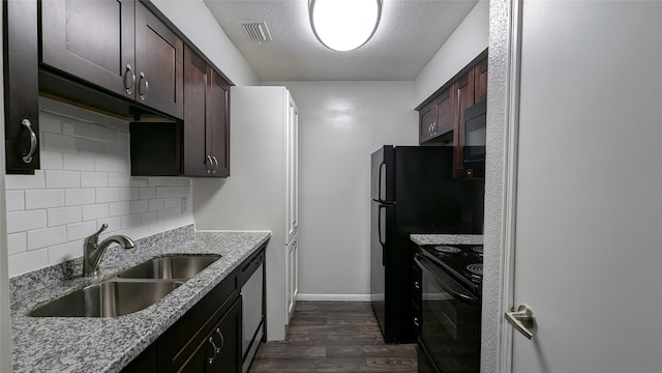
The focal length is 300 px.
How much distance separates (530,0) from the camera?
0.86 m

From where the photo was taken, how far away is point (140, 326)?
0.93 m

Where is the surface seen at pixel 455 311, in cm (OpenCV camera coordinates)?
(63, 63, 154)

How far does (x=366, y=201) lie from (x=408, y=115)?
1.10 m

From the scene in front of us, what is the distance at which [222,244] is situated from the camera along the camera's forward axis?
7.23 ft

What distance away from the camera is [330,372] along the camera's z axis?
2.22 meters

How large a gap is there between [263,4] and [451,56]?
146 cm

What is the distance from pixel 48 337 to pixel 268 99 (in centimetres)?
207

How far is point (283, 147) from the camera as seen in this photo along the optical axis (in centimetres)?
257

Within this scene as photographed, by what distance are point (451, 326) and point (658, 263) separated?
1226 mm

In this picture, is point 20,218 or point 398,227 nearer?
point 20,218

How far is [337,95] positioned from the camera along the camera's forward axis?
3504 mm

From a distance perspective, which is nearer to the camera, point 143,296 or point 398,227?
point 143,296

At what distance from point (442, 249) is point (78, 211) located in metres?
2.05

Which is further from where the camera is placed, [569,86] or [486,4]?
[486,4]

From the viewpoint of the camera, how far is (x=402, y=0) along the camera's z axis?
77.8 inches

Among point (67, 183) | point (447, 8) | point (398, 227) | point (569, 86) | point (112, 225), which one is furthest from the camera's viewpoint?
point (398, 227)

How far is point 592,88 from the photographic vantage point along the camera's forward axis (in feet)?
2.14

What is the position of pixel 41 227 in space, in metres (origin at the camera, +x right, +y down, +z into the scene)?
(-1.18, 0.17, 1.25)

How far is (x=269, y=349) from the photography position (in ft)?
8.21

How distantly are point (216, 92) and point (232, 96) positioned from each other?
29 cm

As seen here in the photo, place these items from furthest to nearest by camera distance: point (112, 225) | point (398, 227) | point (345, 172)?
point (345, 172) > point (398, 227) > point (112, 225)

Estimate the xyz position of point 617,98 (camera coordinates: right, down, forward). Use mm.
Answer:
(560, -171, 597)
